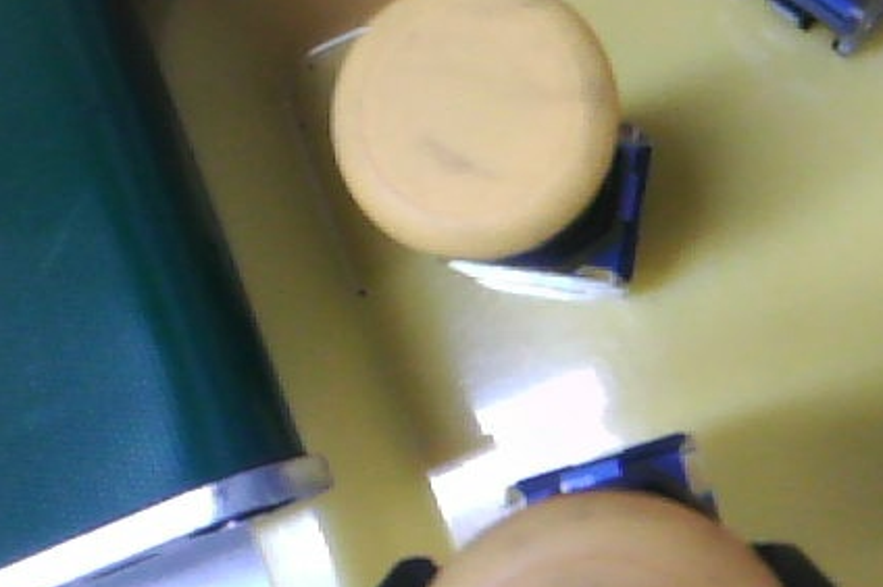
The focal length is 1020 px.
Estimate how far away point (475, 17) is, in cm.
13.4
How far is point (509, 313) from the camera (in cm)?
20.9
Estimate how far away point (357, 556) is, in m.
0.182
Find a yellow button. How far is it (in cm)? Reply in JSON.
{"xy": [477, 100], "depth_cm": 13.3}
